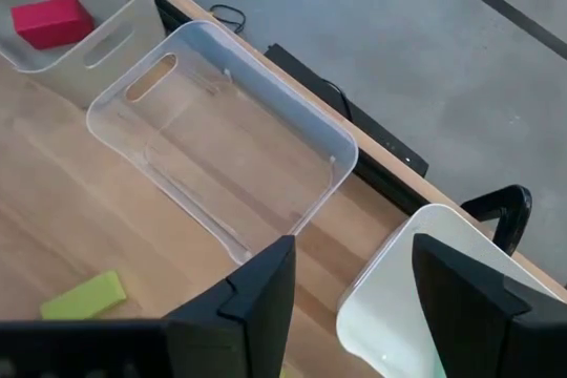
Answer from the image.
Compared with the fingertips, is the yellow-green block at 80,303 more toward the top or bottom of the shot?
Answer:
The yellow-green block at 80,303 is nearer the bottom of the shot than the fingertips.
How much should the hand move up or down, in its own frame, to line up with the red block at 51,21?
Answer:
The up/down move of the end effector in its own frame that lines it up with the red block at 51,21 is 3.8in up.
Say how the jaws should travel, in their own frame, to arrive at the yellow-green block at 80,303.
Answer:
It's 9.0in left, 5.7in down and 5.8in forward in the gripper's frame.
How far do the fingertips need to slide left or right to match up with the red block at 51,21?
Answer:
11.7in left, more or less.
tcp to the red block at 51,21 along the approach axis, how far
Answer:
11.6in from the fingertips.
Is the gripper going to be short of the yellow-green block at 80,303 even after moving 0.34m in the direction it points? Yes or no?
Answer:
no
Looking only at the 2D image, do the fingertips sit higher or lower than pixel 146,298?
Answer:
The fingertips are higher in the 2D image.
